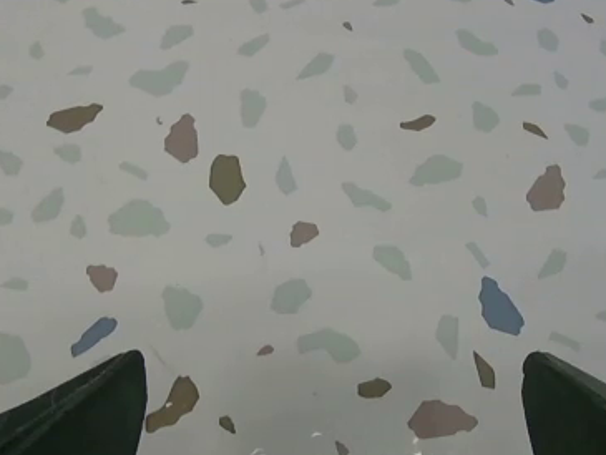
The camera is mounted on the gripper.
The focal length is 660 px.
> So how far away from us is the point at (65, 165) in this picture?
~23.3 centimetres
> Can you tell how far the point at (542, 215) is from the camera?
~23.2 centimetres
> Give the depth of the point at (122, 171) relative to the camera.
~23.3 centimetres
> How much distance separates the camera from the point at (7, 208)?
~22.4 centimetres
